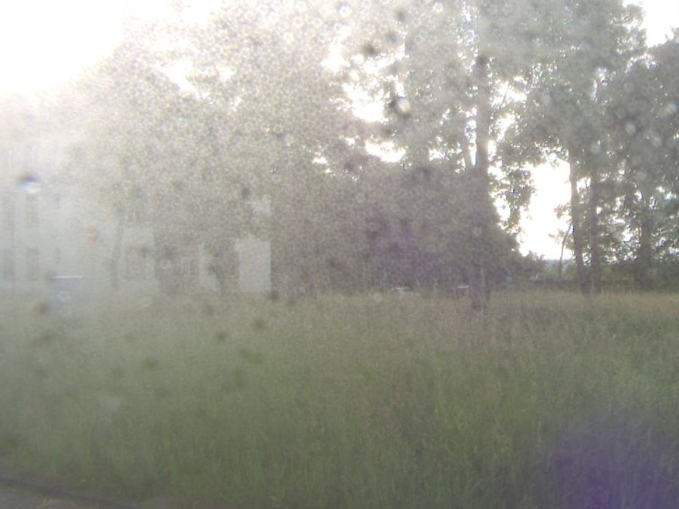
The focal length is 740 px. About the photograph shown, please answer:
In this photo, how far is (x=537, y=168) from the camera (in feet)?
63.6

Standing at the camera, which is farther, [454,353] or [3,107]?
[3,107]

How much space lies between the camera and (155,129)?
60.4 feet

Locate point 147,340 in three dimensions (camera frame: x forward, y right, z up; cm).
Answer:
(668, -158, -71)

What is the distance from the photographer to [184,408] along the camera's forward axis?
5434 millimetres

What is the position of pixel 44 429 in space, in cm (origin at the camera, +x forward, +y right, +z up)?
(633, -227, -134)

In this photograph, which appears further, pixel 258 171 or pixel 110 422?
pixel 258 171

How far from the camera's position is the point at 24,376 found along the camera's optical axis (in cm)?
706

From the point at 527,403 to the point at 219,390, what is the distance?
6.91 ft

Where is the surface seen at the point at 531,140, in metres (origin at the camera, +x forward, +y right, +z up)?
(19.36, 5.17, 2.98)

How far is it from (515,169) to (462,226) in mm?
2492

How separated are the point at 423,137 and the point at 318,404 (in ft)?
52.5

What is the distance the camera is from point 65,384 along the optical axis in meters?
7.07

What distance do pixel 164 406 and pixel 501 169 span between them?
715 inches

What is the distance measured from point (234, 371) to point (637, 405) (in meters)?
2.76

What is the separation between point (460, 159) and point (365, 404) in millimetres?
16844

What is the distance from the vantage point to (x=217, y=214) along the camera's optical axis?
94.9 ft

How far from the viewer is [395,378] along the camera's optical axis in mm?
5335

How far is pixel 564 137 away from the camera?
19.2m

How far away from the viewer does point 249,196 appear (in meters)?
32.9

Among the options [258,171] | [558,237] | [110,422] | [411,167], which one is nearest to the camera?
[110,422]

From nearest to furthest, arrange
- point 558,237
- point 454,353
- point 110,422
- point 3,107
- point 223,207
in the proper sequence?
point 454,353
point 110,422
point 3,107
point 223,207
point 558,237

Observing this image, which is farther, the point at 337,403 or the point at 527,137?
the point at 527,137
